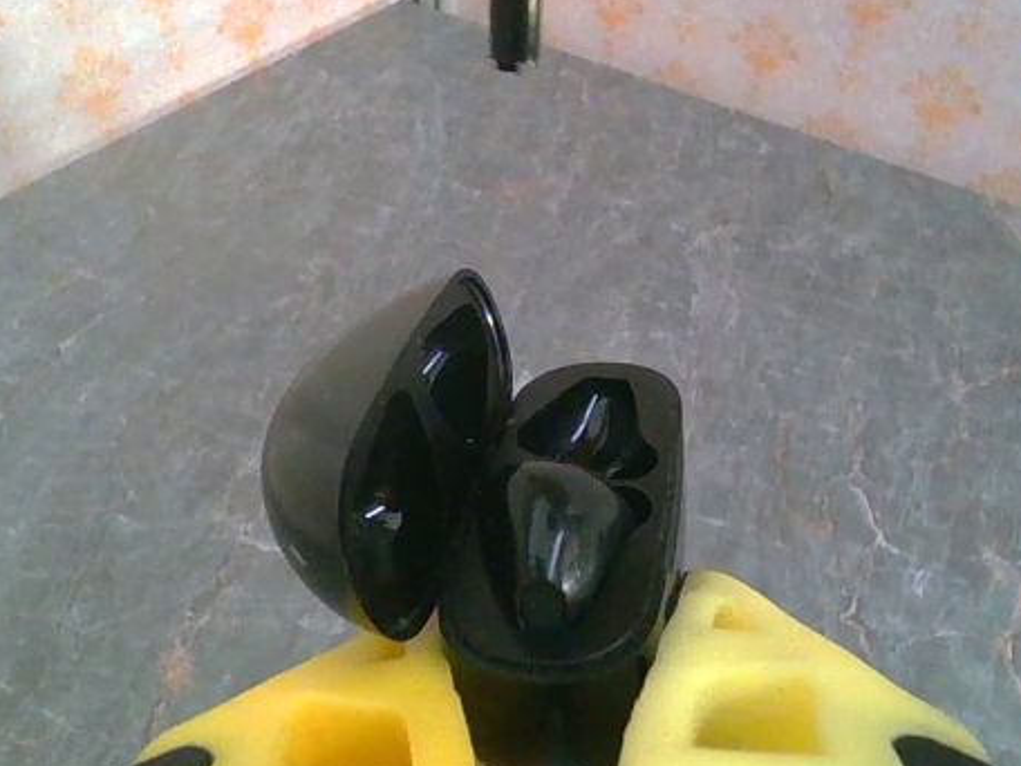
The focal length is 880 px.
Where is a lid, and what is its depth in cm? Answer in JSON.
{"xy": [381, 435], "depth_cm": 7.7}
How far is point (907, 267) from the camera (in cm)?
56.2
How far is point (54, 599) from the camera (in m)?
0.364
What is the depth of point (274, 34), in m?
0.735
